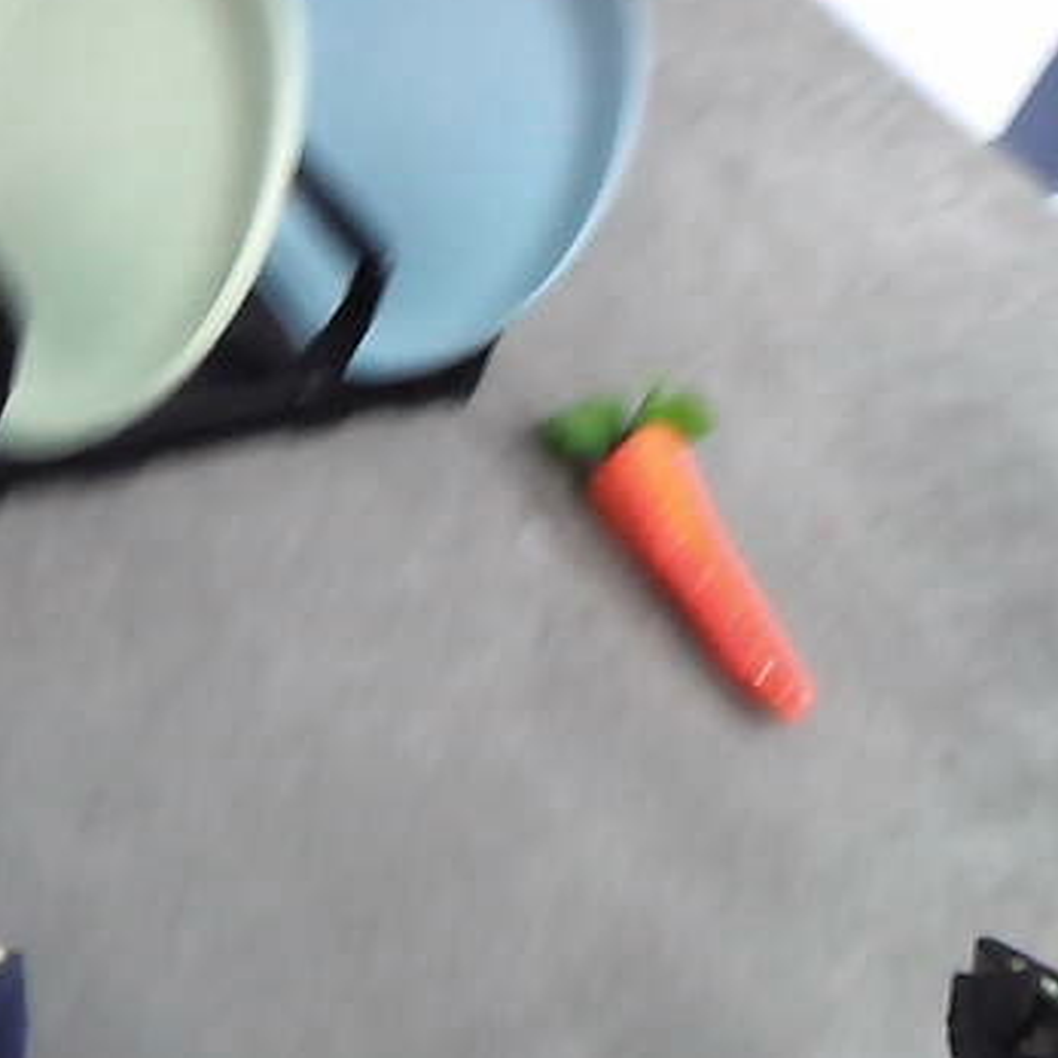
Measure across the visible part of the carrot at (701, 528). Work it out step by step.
Physical size ~ 15.6 cm
Endpoints: (606, 398), (813, 681)
Size in pixels = sqrt((813 - 606)**2 + (681 - 398)**2) = 351 px
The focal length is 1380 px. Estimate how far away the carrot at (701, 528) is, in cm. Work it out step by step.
Depth = focal length * physical size / size in pixels = 1380 * 15.6 / 351 = 61.3 cm
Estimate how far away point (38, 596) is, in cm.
47.0
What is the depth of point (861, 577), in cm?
64.2
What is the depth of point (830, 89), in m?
0.971
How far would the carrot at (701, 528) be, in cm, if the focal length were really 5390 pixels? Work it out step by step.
Depth = focal length * physical size / size in pixels = 5390 * 15.6 / 351 = 239.6 cm
